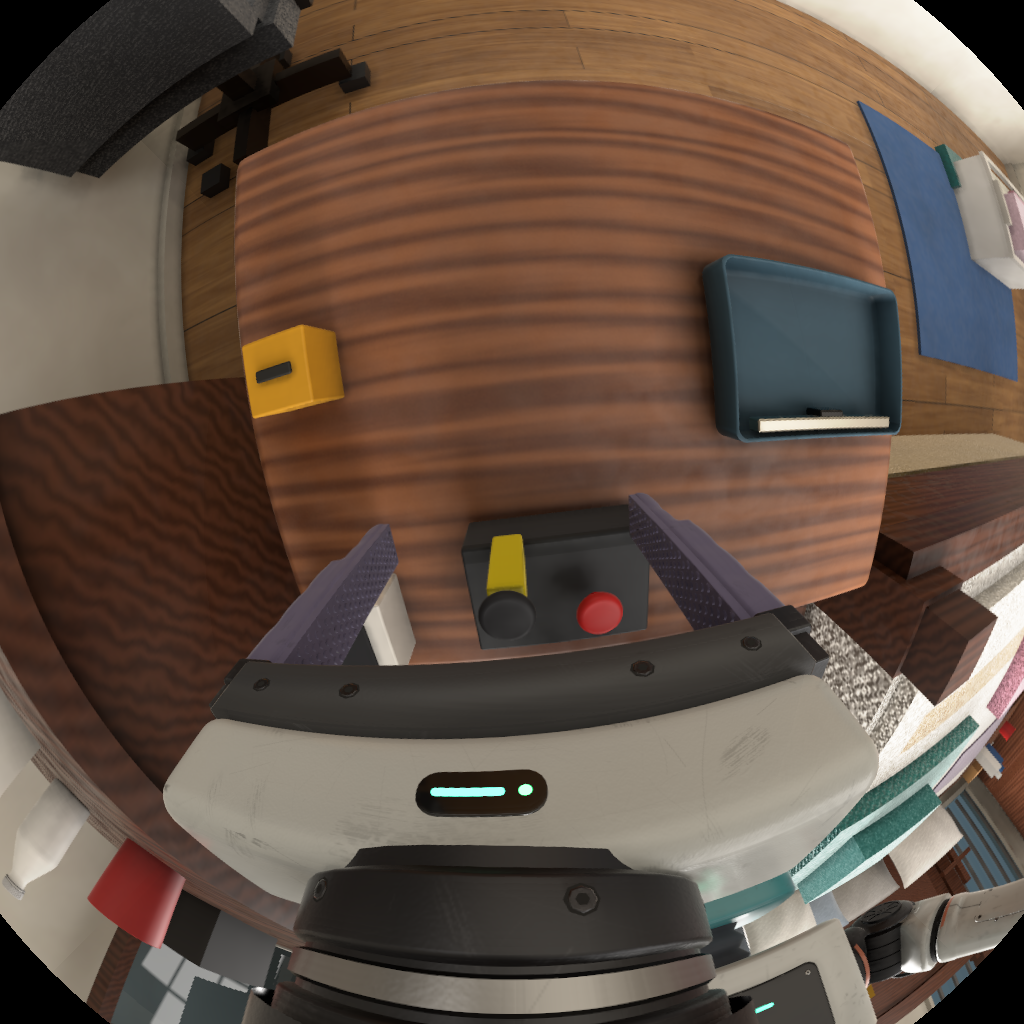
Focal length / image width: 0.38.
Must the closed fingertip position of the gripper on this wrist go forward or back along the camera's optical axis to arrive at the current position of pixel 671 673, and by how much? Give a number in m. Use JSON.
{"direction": "back", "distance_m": 0.144}

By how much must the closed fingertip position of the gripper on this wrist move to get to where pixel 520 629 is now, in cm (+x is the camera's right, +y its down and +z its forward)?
(0.5, 4.3, -3.9)

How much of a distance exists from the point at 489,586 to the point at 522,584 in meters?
0.015

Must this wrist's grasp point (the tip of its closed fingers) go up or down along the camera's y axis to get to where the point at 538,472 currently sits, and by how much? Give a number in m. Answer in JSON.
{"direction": "up", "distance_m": 0.037}

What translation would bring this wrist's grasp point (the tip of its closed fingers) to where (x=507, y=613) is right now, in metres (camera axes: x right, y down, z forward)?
(-0.001, 0.034, -0.042)

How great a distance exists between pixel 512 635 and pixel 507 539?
70mm

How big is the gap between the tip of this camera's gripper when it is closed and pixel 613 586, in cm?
8.8

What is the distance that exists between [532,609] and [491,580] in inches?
1.10

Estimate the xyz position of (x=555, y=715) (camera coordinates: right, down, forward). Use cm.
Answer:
(0.7, 3.4, 6.0)

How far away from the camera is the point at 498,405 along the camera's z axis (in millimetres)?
260

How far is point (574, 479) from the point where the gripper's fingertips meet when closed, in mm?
89

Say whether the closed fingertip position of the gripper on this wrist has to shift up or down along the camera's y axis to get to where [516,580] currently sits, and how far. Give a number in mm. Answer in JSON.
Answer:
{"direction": "down", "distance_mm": 23}

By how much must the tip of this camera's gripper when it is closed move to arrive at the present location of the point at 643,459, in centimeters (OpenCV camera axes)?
(9.6, -4.8, 6.3)

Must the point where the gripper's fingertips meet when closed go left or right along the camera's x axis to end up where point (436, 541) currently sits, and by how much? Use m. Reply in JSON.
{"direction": "left", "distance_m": 0.056}

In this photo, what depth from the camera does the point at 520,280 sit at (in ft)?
0.760

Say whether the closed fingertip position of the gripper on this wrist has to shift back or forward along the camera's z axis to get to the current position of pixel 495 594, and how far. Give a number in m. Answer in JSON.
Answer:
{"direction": "back", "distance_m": 0.042}

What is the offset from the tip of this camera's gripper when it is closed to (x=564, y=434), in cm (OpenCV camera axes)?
(3.7, -6.3, 5.8)

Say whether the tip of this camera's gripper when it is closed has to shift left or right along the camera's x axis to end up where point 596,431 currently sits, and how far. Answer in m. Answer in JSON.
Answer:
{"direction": "right", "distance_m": 0.060}

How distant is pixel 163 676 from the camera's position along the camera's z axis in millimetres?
195

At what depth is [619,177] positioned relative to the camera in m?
0.202
